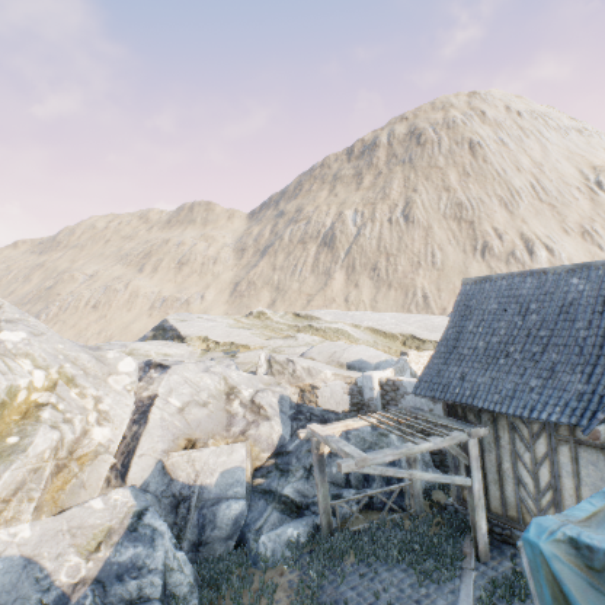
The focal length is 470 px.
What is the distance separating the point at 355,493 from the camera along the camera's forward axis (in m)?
13.6

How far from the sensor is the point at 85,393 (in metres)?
14.3

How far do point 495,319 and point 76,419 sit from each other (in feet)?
38.8

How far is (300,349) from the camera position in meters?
26.1

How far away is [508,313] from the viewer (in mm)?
11739

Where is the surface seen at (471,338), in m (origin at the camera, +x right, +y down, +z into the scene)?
(4.61, 0.98, 12.28)

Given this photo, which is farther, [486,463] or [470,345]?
[470,345]

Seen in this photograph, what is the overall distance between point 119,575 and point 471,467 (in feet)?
25.9

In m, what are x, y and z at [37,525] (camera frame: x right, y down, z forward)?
(-5.83, 4.96, 10.55)

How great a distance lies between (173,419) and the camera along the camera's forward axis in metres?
15.3

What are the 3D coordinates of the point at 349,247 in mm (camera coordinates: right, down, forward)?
(7923, -8745, 75536)

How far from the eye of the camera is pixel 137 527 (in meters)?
10.8

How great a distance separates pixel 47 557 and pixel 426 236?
66550 millimetres

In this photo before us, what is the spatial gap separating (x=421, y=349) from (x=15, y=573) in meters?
23.0

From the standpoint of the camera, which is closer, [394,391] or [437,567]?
[437,567]

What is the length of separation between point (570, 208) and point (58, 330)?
274 ft

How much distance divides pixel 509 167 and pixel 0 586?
8430 cm

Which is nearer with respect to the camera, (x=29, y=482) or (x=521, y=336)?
(x=521, y=336)

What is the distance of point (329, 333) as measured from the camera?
28.9m

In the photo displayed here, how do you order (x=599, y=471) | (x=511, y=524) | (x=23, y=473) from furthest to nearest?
(x=23, y=473), (x=511, y=524), (x=599, y=471)

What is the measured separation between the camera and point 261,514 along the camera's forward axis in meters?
13.1

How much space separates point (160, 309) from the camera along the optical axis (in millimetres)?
80448

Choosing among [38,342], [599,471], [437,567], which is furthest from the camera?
[38,342]
